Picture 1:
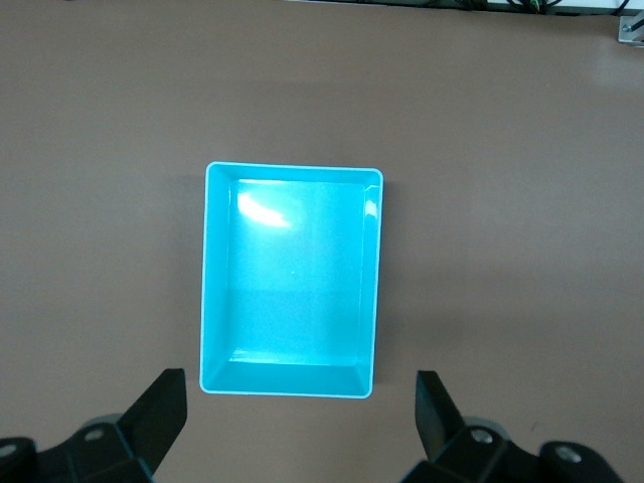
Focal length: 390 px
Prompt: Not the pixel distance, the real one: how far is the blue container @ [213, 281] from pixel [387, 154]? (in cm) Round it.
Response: around 34 cm

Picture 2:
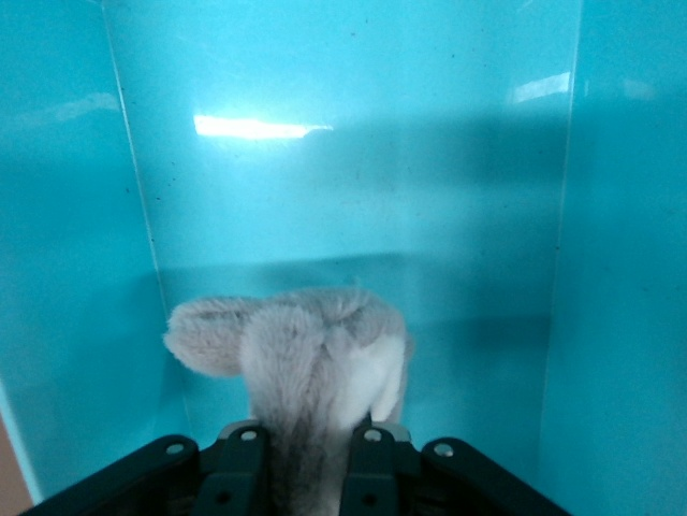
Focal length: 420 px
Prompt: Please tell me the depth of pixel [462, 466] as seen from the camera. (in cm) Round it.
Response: around 10 cm

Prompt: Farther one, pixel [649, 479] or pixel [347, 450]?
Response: pixel [649, 479]

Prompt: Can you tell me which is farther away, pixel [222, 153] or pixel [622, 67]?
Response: pixel [222, 153]

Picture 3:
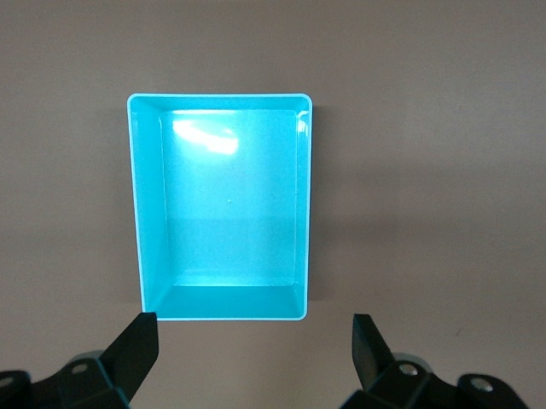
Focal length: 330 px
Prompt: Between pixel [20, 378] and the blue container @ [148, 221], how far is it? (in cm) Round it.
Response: around 40 cm

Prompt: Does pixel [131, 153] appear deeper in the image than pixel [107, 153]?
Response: no

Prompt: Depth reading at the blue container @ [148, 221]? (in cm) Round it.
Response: around 49 cm

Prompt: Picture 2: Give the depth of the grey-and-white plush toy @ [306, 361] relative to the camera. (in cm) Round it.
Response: around 15 cm

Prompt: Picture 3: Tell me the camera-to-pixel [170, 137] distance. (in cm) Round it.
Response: around 53 cm

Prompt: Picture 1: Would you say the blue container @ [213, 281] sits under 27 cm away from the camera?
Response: no

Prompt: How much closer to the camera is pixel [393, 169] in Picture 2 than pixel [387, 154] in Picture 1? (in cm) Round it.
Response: 42 cm

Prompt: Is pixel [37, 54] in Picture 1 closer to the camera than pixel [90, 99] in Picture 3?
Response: no

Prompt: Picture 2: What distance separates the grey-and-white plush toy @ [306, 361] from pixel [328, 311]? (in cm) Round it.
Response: around 3 cm

